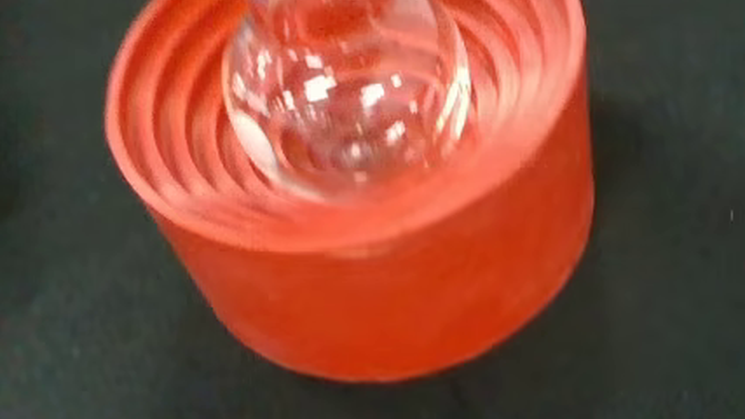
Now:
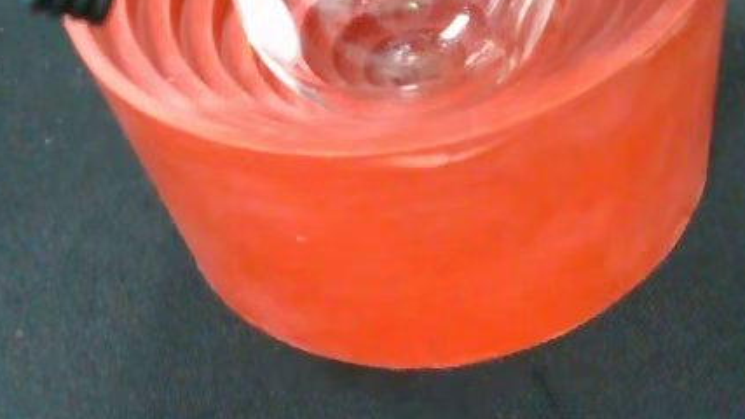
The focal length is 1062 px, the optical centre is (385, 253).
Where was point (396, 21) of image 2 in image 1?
[351, 128]
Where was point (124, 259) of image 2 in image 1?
[153, 294]
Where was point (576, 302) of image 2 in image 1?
[480, 334]
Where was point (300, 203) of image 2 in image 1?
[272, 271]
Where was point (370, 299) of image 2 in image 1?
[327, 334]
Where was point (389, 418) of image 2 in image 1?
[345, 417]
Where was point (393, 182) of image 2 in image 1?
[334, 260]
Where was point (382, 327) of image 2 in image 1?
[338, 352]
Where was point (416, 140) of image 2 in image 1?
[347, 233]
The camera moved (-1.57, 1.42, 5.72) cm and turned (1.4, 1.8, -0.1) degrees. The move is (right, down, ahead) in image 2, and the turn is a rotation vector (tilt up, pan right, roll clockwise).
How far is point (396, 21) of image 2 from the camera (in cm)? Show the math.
In image 1: (351, 128)
Lens distortion: small
Without the rotation = (351, 128) rotated by (-1.4, -1.8, 0.1) degrees = (318, 154)
Shift in y = 154 - 21 = 133 px
Pixels from centre = 154 - 253 = -99 px
Depth = (focal length * move down - pixels from centre * move ahead) / shift = (1062 * 1.42 - (-99) * 5.72) / 133 = (1508.04 - (-566.28)) / 133 = 2074.32 / 133 = 15.6 cm
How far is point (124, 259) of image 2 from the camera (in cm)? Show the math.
In image 1: (153, 294)
Lens distortion: small
Without the rotation = (153, 294) rotated by (-1.4, -1.8, 0.1) degrees = (117, 320)
Shift in y = 320 - 259 = 61 px
Pixels from centre = 320 - 253 = 67 px
Depth = (focal length * move down - pixels from centre * move ahead) / shift = (1062 * 1.42 - 67 * 5.72) / 61 = (1508.04 - 383.24) / 61 = 1124.8 / 61 = 18.4 cm
